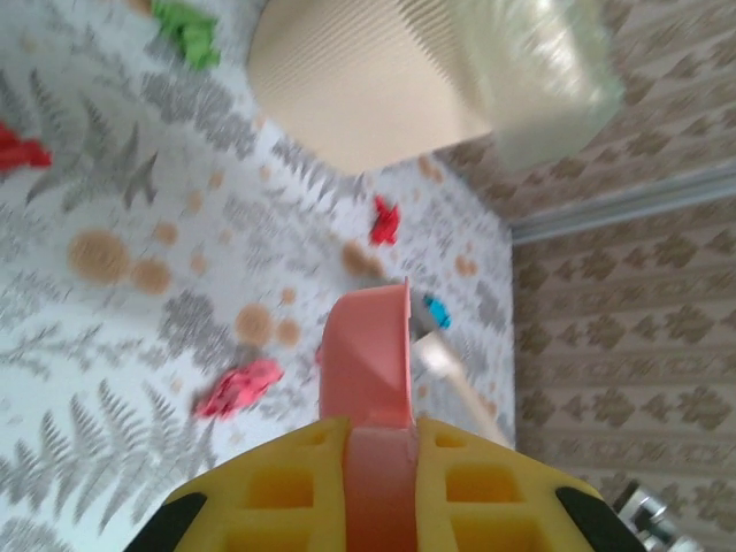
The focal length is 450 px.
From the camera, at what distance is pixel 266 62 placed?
45.6 cm

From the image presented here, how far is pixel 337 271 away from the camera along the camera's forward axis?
1.756 ft

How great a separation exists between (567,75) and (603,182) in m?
0.611

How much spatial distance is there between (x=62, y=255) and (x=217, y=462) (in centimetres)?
20.4

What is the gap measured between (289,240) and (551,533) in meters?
0.449

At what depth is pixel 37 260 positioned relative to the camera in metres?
0.303

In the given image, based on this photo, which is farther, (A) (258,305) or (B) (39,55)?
(A) (258,305)

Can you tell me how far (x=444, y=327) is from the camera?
0.666 metres

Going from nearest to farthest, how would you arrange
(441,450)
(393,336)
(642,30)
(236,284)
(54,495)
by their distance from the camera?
(441,450)
(393,336)
(54,495)
(236,284)
(642,30)

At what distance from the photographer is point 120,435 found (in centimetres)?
32.4

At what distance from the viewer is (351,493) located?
0.078m

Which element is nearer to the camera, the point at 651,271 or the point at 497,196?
the point at 651,271

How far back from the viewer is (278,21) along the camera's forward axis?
45.7 centimetres

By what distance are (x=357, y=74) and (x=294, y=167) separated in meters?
0.140

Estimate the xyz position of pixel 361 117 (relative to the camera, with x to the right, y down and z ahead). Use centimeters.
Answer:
(-1.1, -16.2, 45.6)

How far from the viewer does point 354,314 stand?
16.9 cm

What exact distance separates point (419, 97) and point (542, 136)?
0.392 feet

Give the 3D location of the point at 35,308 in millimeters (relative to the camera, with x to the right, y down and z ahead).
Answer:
(-226, 22, 298)

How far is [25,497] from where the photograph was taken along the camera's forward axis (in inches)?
10.91

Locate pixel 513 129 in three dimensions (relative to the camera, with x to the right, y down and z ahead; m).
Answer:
(0.129, -0.135, 0.407)

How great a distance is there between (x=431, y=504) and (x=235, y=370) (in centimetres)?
36.7

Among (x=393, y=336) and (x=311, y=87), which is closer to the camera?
(x=393, y=336)

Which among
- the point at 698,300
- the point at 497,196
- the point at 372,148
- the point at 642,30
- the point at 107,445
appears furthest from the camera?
the point at 497,196
